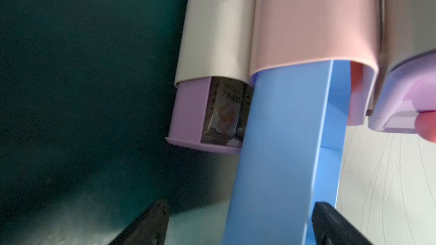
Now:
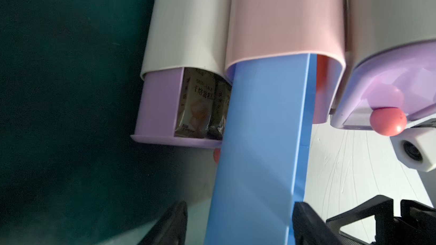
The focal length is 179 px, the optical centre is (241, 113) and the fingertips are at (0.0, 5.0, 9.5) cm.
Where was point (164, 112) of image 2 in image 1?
[193, 117]
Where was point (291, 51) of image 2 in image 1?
[313, 59]
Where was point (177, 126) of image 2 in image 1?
[205, 130]
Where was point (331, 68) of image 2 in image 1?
[365, 70]
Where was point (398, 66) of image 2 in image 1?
out of view
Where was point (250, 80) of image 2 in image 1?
[271, 88]
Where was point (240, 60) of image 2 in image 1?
[262, 68]
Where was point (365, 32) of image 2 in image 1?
[402, 34]
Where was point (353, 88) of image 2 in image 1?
[390, 91]
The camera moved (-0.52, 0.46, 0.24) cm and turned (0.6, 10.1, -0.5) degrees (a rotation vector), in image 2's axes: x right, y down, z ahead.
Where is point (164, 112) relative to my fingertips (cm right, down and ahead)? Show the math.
Match in image 1: (193, 117)
Lens distortion: small
With the camera's turn undone = (193, 117) rotated by (-0.6, -10.1, 0.5) degrees = (157, 119)
Parallax in x = 157 − 164 = -7 px, too small to triangulate
Depth by eye ≈ 11.1 cm
Right of the camera = (x − centre x) × depth / focal length = (164 − 241) × 11.1 / 179 = -4.8 cm
Down from the camera = (y − centre y) × depth / focal length = (112 − 113) × 11.1 / 179 = -0.1 cm
Offset = (right, down, depth) − fingertips = (-4.8, -0.1, 11.1) − (0.0, 5.0, 9.5) = (-4.8, -5.1, 1.6) cm
If I closed now, would that point be between the fingertips? no
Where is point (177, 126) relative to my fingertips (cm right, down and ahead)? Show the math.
Match in image 1: (205, 130)
Lens distortion: small
With the camera's turn undone = (205, 130) rotated by (-0.6, -10.1, 0.5) degrees = (170, 132)
Parallax in x = 170 − 177 = -7 px, too small to triangulate
Depth by eye ≈ 10.8 cm
Right of the camera = (x − centre x) × depth / focal length = (177 − 241) × 10.8 / 179 = -3.9 cm
Down from the camera = (y − centre y) × depth / focal length = (126 − 113) × 10.8 / 179 = 0.8 cm
Offset = (right, down, depth) − fingertips = (-3.9, 0.8, 10.8) − (0.0, 5.0, 9.5) = (-3.9, -4.2, 1.3) cm
If I closed now, would that point be between the fingertips? no
